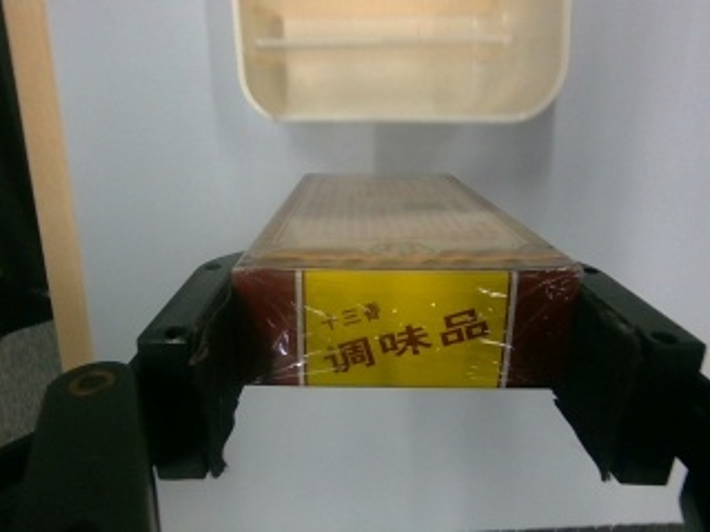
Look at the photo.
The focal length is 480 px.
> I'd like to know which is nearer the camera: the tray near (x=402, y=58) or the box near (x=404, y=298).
the box
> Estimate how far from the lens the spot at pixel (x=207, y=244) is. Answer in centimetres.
30.4 cm
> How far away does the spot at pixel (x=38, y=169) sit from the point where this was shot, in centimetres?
29.4 cm
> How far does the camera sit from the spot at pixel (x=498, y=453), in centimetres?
34.5 cm
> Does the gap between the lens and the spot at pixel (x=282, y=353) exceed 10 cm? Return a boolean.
false
